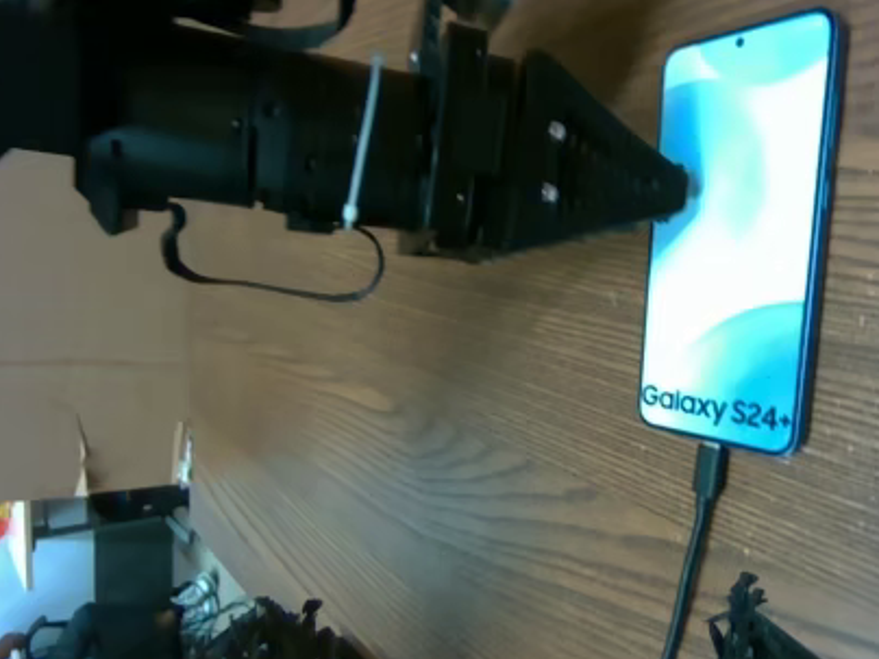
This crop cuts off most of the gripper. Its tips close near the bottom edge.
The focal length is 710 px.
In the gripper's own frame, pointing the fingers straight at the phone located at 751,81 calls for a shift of 8.5 cm right and 6.5 cm up.
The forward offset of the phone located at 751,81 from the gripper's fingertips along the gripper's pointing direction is 21.4 cm.
